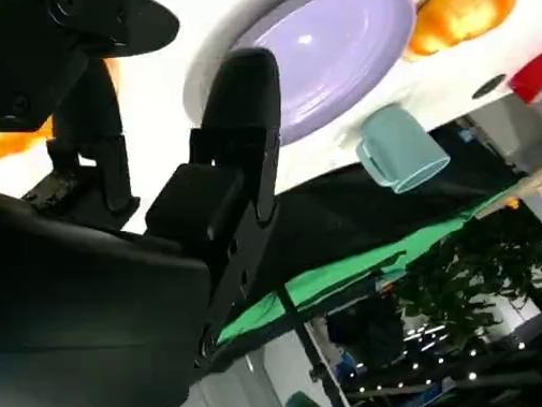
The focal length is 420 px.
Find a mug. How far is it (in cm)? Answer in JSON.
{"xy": [401, 157], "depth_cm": 50.2}
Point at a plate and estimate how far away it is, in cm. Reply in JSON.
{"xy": [337, 55], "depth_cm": 37.0}
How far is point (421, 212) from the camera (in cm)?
100.8
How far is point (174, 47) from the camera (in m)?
0.280
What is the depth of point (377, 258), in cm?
105.1
